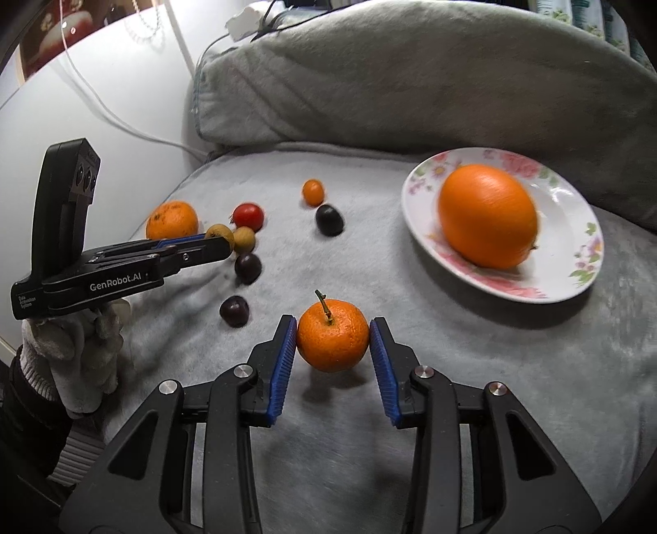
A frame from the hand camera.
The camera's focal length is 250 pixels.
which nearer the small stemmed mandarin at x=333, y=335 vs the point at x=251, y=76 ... small stemmed mandarin at x=333, y=335
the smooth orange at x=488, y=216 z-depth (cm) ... 12
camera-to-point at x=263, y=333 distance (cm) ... 17
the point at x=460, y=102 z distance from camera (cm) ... 19
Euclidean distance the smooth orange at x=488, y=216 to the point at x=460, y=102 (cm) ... 15
